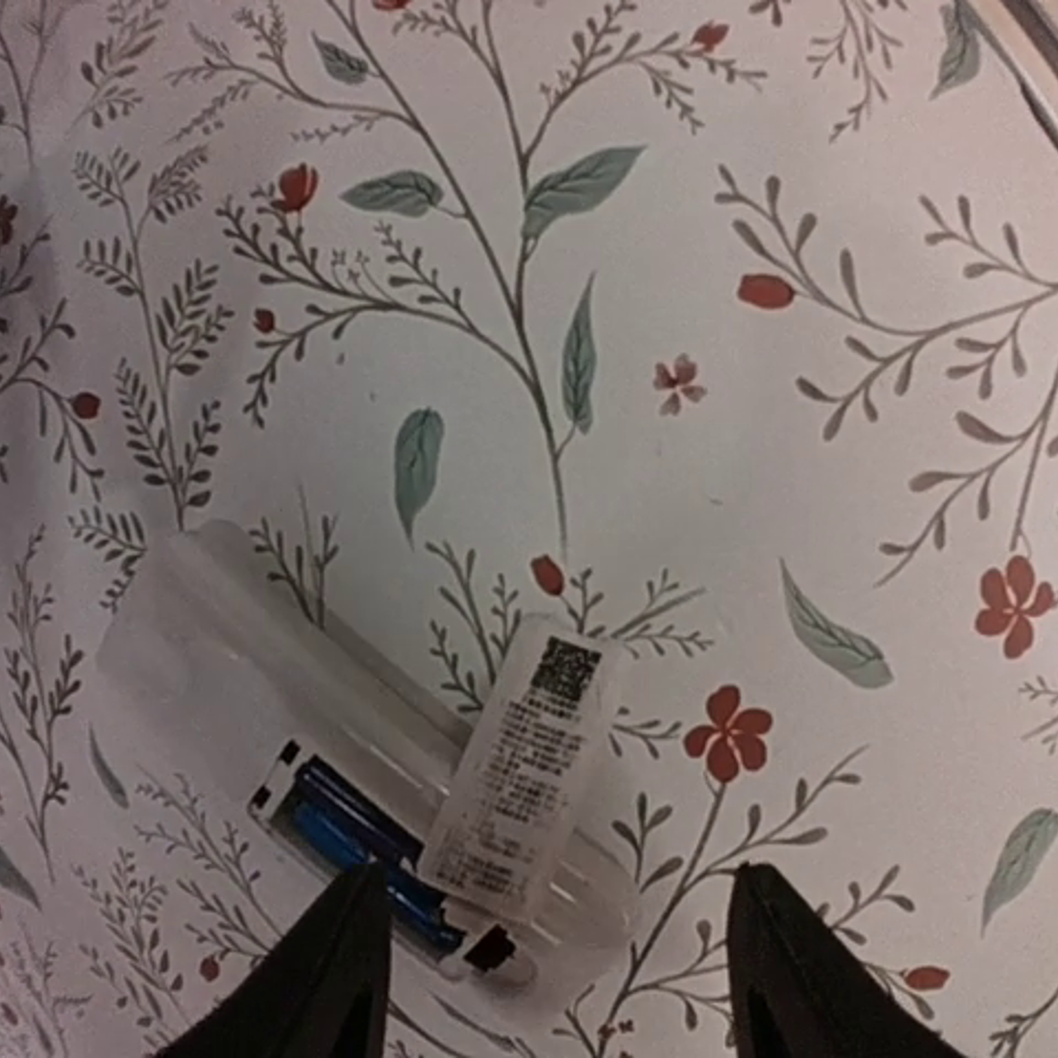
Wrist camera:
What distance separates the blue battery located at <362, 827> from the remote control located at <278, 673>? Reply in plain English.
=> Going straight from the blue battery located at <362, 827> to the remote control located at <278, 673> covers 3.4 centimetres.
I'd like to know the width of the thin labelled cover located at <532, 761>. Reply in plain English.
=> Measured across, the thin labelled cover located at <532, 761> comes to 2.4 centimetres.
